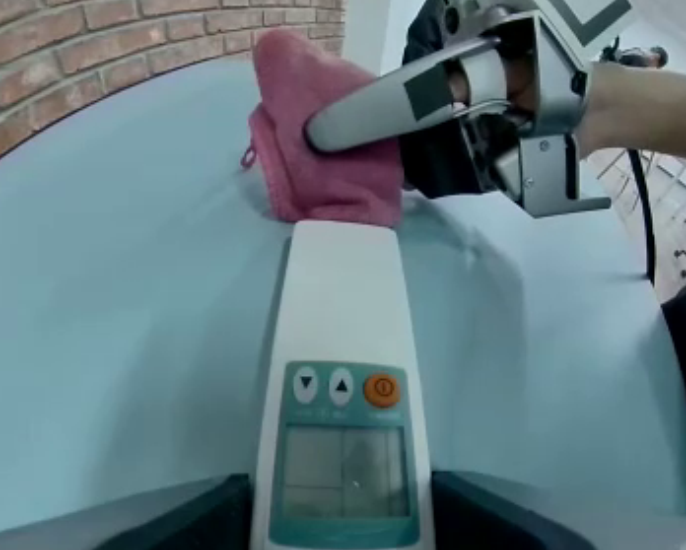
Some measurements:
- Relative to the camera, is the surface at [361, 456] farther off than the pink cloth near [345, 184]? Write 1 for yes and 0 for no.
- 0
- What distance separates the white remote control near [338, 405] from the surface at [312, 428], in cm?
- 1.2 cm
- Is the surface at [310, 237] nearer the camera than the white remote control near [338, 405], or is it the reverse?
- the white remote control near [338, 405]
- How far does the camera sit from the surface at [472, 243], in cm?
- 19.7 cm
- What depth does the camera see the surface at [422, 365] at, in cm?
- 12.8 cm
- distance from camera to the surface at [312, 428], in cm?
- 8.8 cm
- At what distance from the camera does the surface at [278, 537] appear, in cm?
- 6.9 cm
